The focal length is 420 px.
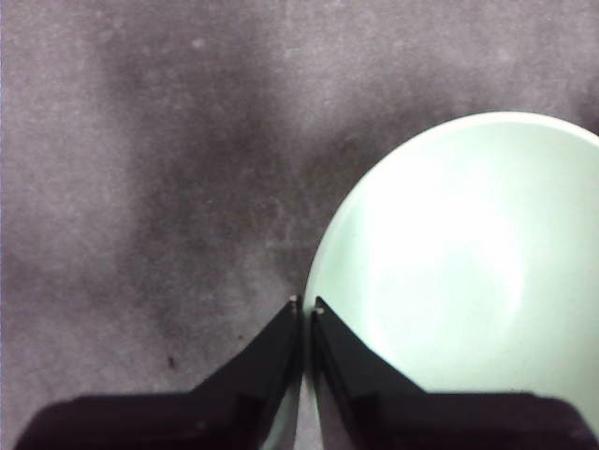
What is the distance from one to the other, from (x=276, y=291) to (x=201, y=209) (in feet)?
0.16

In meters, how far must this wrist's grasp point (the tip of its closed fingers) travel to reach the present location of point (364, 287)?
0.04

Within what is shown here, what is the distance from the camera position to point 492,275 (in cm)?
17.3

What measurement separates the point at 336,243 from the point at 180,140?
0.09m

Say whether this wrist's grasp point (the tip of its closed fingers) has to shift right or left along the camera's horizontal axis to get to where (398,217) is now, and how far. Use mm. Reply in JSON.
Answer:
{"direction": "right", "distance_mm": 35}

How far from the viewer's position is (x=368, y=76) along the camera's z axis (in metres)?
0.21

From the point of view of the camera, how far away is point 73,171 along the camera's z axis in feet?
0.59

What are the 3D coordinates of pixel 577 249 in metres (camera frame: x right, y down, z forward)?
(0.103, 0.009, 0.163)

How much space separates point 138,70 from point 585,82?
23.2cm

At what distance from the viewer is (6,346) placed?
0.17 m

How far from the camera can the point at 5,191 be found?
0.17 metres

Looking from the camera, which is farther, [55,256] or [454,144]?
[55,256]

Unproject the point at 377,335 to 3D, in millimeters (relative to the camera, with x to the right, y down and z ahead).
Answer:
(27, 42, 164)

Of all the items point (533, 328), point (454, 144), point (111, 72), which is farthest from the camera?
point (111, 72)

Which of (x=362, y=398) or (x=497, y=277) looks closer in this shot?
(x=362, y=398)

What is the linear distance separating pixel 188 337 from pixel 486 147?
0.450 feet

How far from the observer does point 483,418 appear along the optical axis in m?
0.05

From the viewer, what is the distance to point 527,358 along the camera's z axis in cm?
16.6

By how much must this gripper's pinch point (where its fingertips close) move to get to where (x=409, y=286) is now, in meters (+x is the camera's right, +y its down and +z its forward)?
(0.041, -0.003, 0.037)

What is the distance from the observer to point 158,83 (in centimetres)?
19.2

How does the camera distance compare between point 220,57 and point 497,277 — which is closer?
point 497,277

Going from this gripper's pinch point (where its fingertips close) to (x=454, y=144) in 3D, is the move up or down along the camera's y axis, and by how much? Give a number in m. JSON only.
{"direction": "up", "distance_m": 0.054}

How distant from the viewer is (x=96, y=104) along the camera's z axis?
186 mm

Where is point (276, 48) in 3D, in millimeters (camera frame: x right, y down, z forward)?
(-14, -85, 204)

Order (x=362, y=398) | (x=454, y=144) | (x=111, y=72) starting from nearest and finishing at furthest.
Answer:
1. (x=362, y=398)
2. (x=454, y=144)
3. (x=111, y=72)

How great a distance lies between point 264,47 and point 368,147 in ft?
0.23

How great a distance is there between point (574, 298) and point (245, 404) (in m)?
0.15
